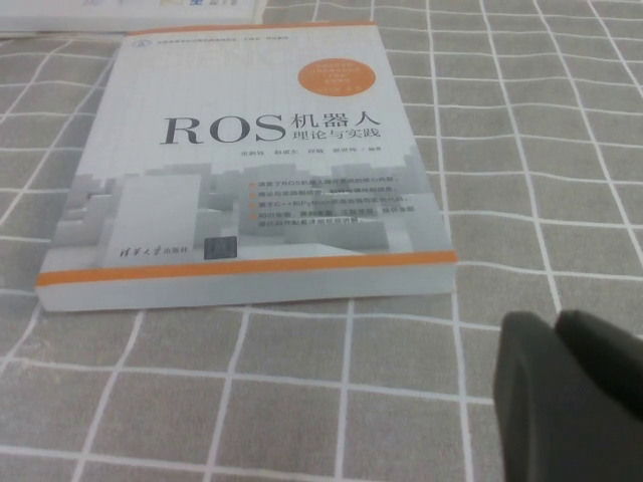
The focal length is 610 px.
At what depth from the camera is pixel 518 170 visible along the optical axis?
1.171 ft

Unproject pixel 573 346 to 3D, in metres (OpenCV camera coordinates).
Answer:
(0.041, 0.016, 0.097)

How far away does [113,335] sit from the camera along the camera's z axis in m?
0.271

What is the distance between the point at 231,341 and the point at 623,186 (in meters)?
0.237

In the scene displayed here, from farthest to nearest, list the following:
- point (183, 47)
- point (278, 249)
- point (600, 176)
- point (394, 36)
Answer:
point (394, 36)
point (183, 47)
point (600, 176)
point (278, 249)

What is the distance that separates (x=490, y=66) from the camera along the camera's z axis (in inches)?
17.69

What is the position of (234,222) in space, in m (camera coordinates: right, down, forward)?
(-0.038, -0.012, 0.295)

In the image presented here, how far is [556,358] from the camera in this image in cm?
9.3

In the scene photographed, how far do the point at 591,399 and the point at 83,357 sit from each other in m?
0.228

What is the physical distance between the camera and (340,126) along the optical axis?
358mm

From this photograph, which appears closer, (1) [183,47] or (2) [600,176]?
(2) [600,176]

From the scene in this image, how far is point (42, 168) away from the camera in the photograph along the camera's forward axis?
0.366 meters

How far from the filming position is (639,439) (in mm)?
70

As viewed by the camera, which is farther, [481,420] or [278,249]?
[278,249]

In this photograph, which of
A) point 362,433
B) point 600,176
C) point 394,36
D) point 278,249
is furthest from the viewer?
point 394,36

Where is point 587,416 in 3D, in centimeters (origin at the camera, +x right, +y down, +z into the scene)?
(3.4, 2.1, 7.7)

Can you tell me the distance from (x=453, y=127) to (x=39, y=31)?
34.5 cm

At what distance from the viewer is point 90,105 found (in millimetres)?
418

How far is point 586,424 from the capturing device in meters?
0.075

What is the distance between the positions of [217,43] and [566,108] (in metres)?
0.244

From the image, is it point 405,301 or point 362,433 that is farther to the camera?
point 405,301

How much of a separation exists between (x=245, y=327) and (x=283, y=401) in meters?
0.042

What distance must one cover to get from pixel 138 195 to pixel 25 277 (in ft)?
0.219
